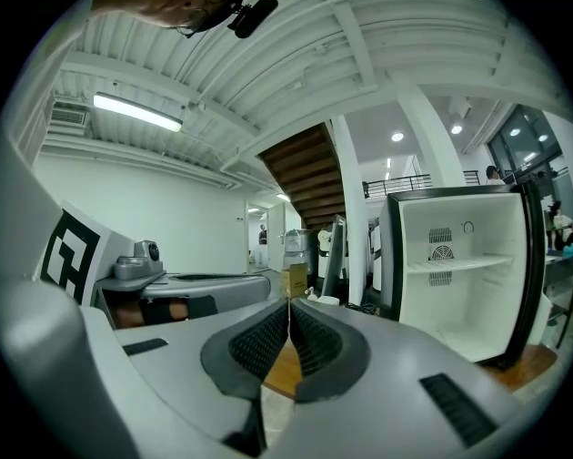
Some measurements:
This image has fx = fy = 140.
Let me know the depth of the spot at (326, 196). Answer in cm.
337.9 cm.
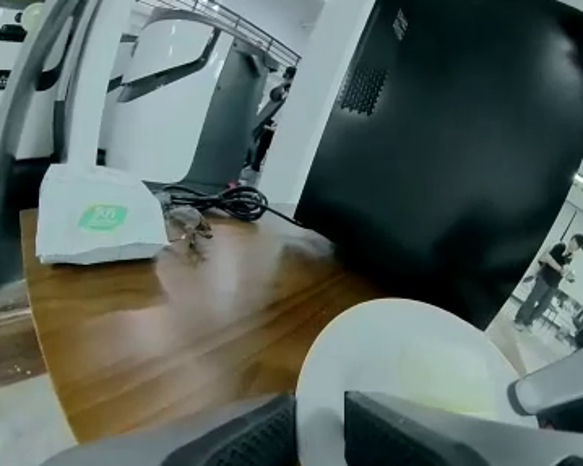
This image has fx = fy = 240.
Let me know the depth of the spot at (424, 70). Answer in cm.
33.1 cm.
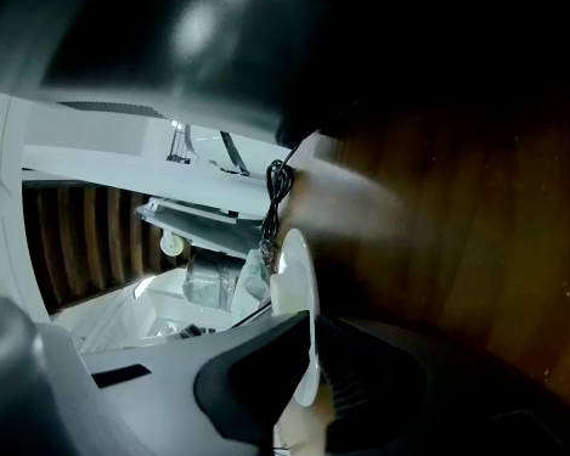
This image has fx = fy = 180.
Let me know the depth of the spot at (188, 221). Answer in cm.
110.4 cm.
